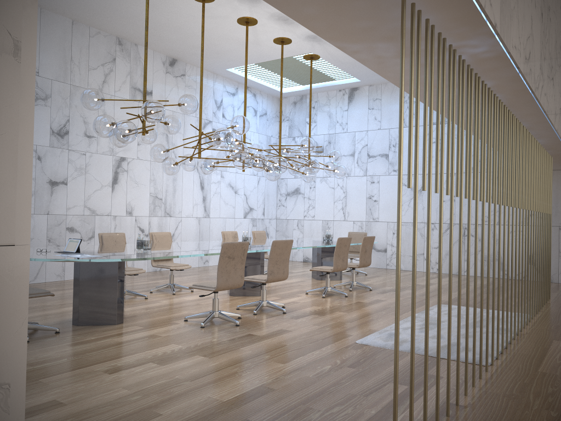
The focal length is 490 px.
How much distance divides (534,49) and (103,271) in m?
5.03

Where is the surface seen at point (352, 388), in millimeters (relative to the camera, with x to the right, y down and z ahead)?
(550, 1362, 3712)

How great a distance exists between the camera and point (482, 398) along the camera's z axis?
3581mm

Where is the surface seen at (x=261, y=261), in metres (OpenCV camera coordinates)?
(-0.31, 0.84, 8.00)

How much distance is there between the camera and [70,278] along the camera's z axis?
368 inches

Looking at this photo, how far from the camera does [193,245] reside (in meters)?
7.54

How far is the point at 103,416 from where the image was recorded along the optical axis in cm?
310

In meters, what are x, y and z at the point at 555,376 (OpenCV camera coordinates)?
(2.34, 1.41, 4.12)

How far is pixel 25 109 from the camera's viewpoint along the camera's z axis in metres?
0.62

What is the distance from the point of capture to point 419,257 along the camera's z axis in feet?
41.0

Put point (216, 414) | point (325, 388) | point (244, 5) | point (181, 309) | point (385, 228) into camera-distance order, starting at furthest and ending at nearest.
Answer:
point (385, 228)
point (244, 5)
point (181, 309)
point (325, 388)
point (216, 414)

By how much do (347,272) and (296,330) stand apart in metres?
6.37

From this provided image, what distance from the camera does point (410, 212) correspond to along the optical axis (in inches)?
498

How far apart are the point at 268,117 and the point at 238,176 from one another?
2.35 meters

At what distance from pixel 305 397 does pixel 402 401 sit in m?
0.69

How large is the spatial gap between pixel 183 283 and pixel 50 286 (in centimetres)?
232

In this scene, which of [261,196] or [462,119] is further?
[261,196]

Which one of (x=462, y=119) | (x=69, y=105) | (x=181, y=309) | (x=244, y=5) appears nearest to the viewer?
(x=462, y=119)

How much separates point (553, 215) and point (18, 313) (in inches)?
474

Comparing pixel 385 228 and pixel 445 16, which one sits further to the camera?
pixel 385 228

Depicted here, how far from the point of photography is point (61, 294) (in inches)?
302

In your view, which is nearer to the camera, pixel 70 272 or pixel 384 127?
pixel 70 272

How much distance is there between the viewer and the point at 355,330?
18.6 feet
